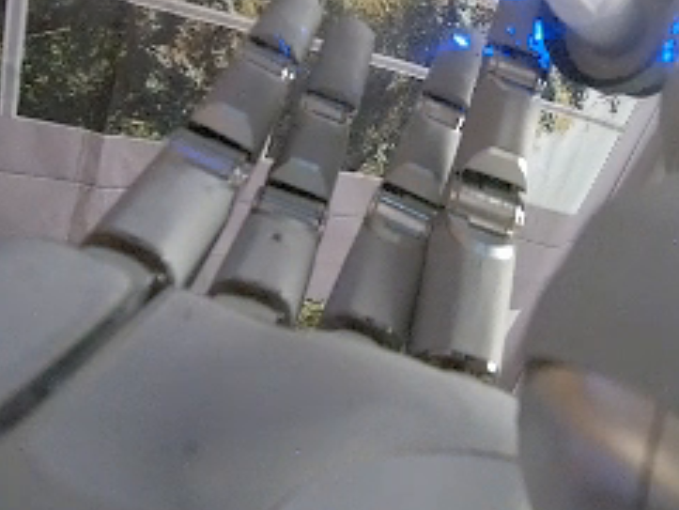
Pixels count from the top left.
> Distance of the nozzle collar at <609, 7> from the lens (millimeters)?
around 115 millimeters
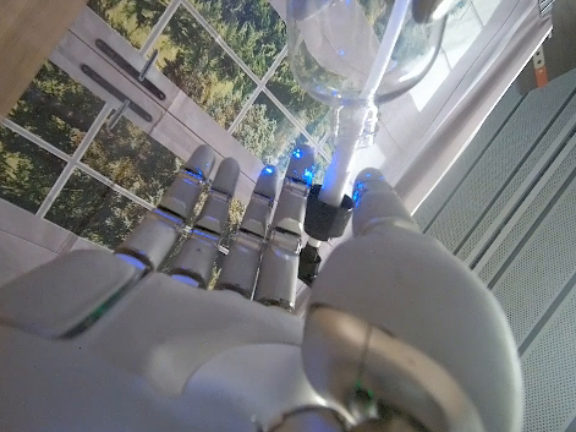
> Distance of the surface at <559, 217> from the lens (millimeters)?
around 1196 millimeters
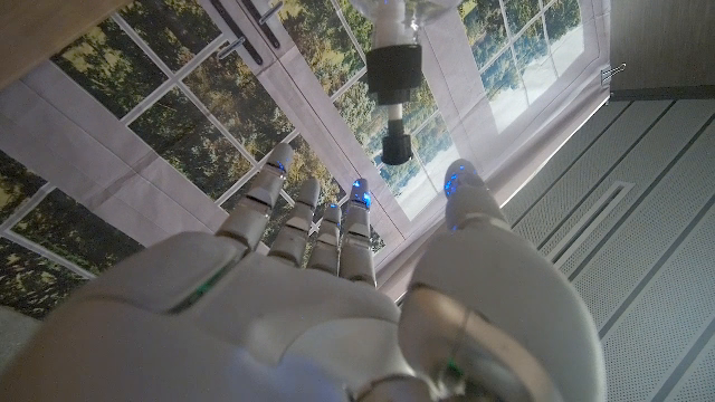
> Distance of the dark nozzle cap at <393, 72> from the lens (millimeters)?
around 134 millimeters
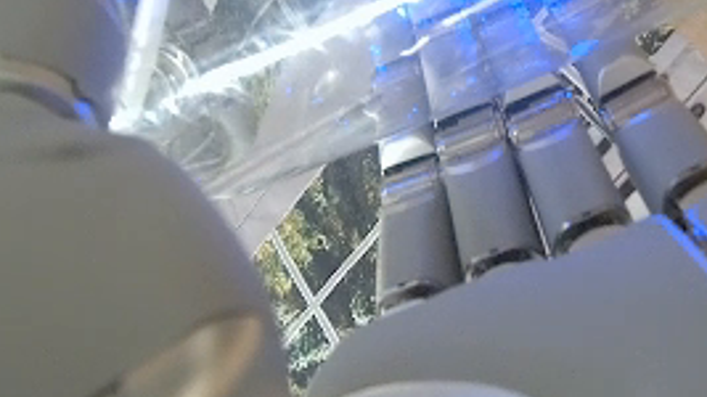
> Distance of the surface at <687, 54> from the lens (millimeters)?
around 517 millimeters
